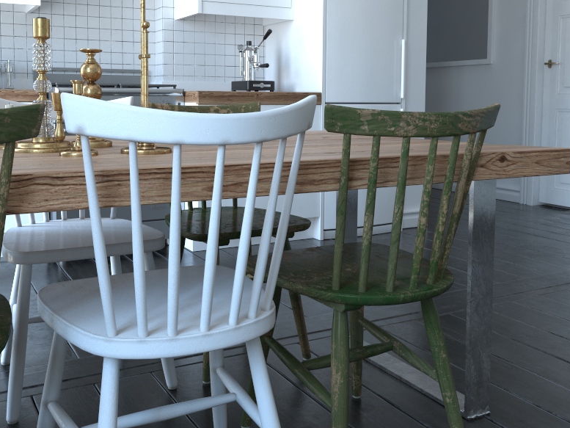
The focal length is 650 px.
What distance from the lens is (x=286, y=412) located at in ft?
5.88

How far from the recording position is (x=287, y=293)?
9.34 feet

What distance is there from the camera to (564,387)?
1.99 meters

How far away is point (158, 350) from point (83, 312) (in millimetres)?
206

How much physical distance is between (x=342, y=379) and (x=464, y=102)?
486 cm

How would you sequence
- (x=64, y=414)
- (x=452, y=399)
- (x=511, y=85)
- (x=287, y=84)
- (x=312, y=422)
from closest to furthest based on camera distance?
(x=64, y=414), (x=452, y=399), (x=312, y=422), (x=287, y=84), (x=511, y=85)

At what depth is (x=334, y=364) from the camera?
1.38 meters

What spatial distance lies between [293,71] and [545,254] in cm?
179

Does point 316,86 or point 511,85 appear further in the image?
point 511,85

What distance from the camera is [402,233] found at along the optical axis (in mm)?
4124

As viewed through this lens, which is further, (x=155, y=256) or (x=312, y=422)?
(x=155, y=256)

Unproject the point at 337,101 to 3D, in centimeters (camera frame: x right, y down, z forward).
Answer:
(31, -66, 379)

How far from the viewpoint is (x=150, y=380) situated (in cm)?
196

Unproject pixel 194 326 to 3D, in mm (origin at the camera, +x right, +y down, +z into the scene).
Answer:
(-158, 193, 1141)

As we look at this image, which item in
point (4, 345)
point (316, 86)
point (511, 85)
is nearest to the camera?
point (4, 345)

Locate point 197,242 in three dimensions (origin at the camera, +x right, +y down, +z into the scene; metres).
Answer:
(-0.48, 0.16, 3.57)

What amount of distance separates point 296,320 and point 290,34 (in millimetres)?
2373

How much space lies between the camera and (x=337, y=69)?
376cm

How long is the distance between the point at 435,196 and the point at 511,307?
3.08m

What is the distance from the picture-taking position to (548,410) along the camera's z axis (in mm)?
1845

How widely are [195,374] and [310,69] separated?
230cm

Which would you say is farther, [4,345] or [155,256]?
[155,256]

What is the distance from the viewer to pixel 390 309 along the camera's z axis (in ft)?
8.67
